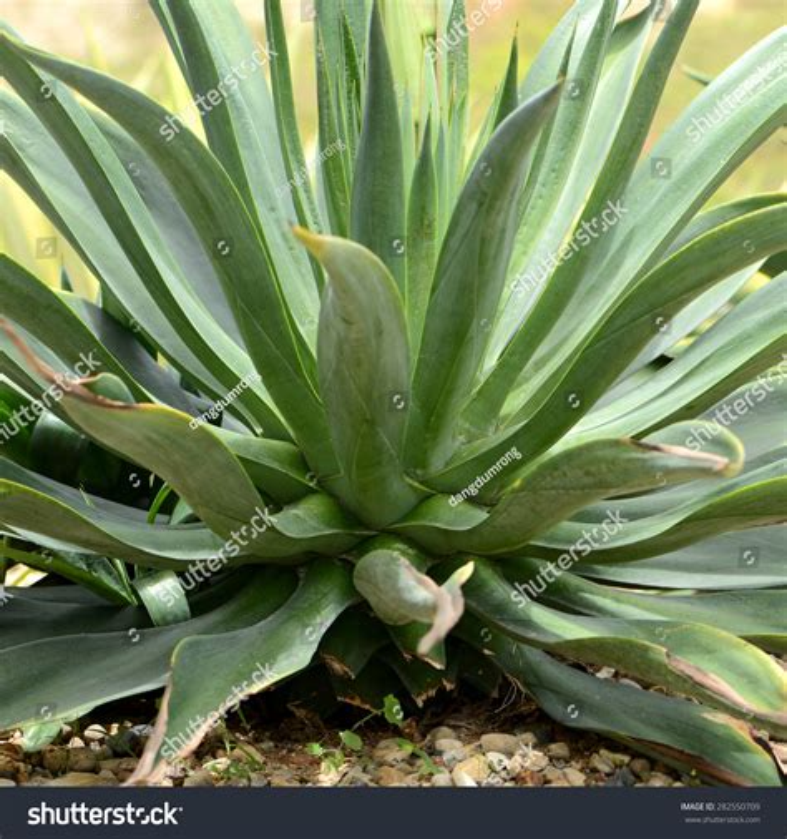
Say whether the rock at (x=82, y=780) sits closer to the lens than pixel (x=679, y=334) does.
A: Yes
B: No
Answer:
A
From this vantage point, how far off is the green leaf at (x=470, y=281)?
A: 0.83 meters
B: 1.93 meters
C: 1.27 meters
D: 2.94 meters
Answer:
B
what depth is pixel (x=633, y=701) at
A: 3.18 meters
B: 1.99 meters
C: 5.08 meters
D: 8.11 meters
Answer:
B
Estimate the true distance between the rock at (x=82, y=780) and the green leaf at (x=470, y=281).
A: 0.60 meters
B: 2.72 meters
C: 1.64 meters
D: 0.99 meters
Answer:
A
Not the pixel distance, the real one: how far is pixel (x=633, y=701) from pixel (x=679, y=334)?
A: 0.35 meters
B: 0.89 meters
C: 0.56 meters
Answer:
C
